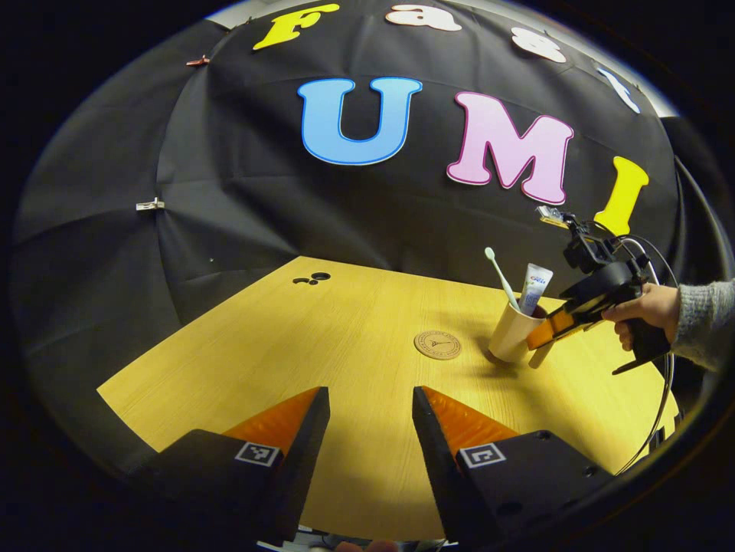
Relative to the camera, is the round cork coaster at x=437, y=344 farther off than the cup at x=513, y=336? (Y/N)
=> Y.
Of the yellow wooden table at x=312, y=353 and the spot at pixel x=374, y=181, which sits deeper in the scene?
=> It would be the spot at pixel x=374, y=181.
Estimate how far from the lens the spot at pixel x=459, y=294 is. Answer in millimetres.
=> Around 674 millimetres.
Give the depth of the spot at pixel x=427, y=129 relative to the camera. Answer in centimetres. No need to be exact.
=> 50 centimetres, roughly.
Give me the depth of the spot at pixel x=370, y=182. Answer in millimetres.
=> Roughly 624 millimetres.
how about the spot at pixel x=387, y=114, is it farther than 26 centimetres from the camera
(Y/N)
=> Y.
